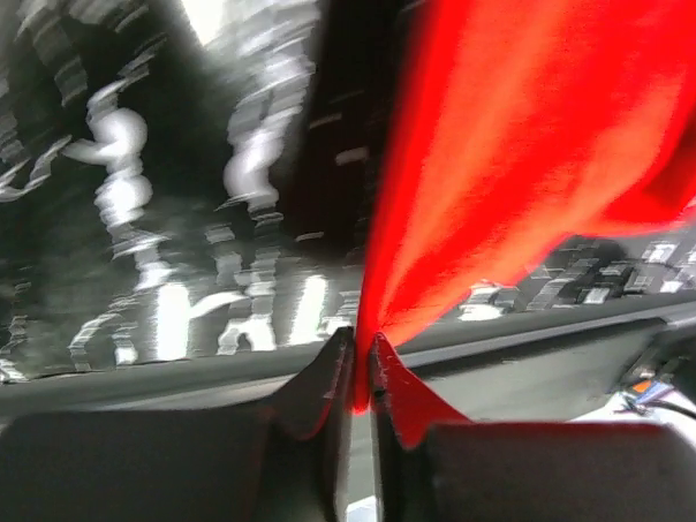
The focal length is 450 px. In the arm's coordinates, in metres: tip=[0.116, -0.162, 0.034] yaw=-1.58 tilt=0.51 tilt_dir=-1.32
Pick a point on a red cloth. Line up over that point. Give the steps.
Red cloth: at (558, 118)
Spot straight below the gripper: (327, 290)
Error right in the picture ~ 0.085 m
Error up in the picture ~ 0.054 m
Picture right, in the arm's axes = (cos(yaw), sin(yaw)) = (cos(-1.58), sin(-1.58)) = (-0.009, -1.000)
Picture up, in the arm's axes = (-sin(yaw), cos(yaw)) = (1.000, -0.009)
Move = error right * picture right + error up * picture up = 0.085 * (-0.009, -1.000) + 0.054 * (1.000, -0.009) = (0.053, -0.085) m
Goal = tip + move = (0.116, -0.162) + (0.053, -0.085) = (0.169, -0.247) m
Distance to move = sqrt(0.053**2 + (-0.085)**2) = 0.100 m
Lined up already (within 0.02 m)? 0.100 >= 0.02, so no
